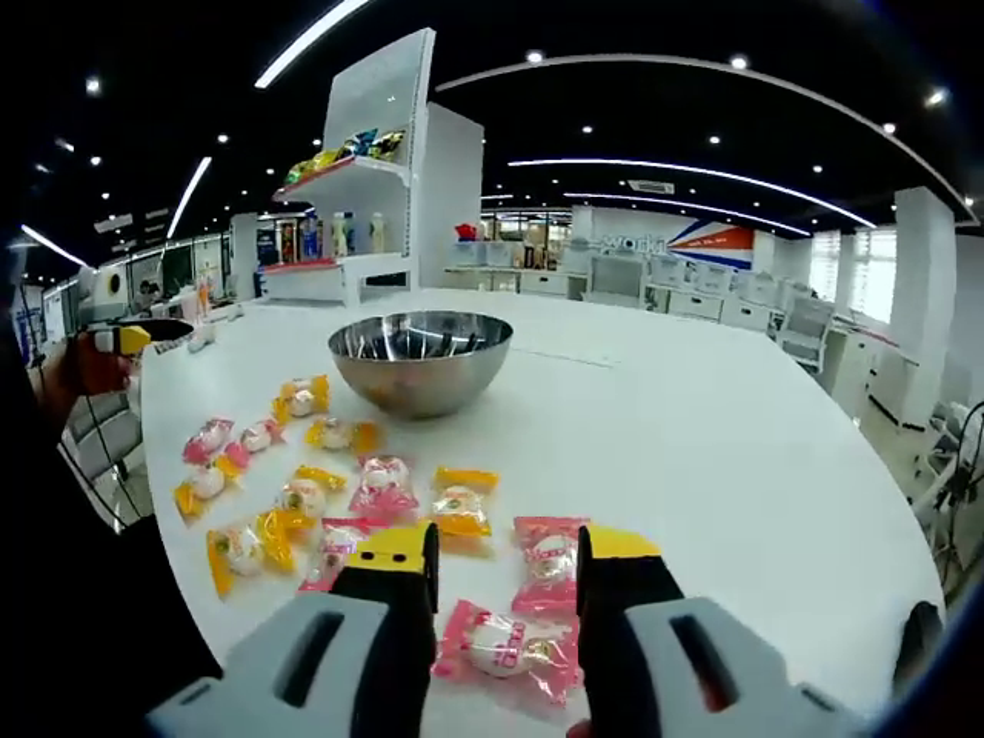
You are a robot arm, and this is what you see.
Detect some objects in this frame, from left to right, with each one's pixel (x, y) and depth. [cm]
- colorful snack bag: [260, 435], 25.3 cm
- colorful snack bag: [297, 398], 32.3 cm
- colorful snack bag: [308, 491], 19.2 cm
- colorful snack bag: [329, 434], 26.7 cm
- bottle: [339, 220], 98.2 cm
- colorful snack bag: [342, 537], 16.1 cm
- white display shelf: [352, 179], 100.8 cm
- bottle: [377, 223], 113.6 cm
- colorful snack bag: [385, 489], 21.1 cm
- silver metal bowl: [423, 363], 25.3 cm
- colorful snack bag: [458, 508], 20.0 cm
- colorful snack bag: [549, 545], 17.4 cm
- white office chair: [617, 280], 219.6 cm
- white office chair: [668, 269], 203.7 cm
- white cabinet: [681, 303], 206.1 cm

